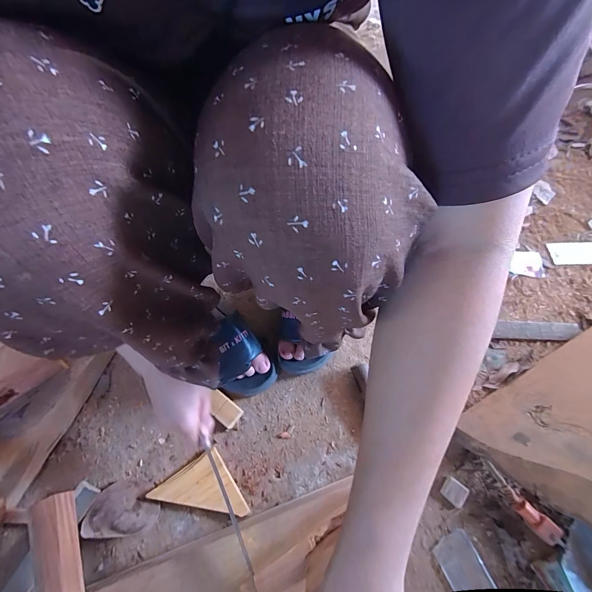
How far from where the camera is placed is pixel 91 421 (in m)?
0.512

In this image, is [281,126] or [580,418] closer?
[281,126]

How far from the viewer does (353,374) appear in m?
0.516

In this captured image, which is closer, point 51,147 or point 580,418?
point 51,147

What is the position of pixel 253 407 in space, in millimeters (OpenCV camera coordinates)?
(-72, 191, 522)

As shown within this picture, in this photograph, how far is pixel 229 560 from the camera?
1.273 ft

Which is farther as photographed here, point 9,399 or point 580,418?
point 9,399

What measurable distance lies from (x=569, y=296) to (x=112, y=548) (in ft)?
2.938

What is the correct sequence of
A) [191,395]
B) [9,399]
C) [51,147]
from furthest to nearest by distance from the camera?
[9,399]
[191,395]
[51,147]

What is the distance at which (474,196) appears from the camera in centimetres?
15.0

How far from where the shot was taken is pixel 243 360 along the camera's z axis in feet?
1.580

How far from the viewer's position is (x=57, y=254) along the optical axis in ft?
0.370

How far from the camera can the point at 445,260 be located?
6.56 inches

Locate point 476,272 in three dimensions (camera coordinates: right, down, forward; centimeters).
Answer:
(9.7, -1.2, 16.3)

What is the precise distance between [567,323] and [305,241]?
67.9 cm

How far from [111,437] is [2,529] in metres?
0.175

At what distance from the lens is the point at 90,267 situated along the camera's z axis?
123 mm

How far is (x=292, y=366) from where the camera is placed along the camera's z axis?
51.6cm

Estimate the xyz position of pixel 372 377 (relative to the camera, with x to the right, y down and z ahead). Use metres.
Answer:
(0.052, 0.056, 0.209)

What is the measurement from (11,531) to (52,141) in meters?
0.630

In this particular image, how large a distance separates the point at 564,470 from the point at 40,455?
711 mm

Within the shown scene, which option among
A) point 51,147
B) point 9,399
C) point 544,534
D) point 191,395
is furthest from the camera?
point 9,399

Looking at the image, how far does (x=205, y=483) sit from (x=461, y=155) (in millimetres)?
524
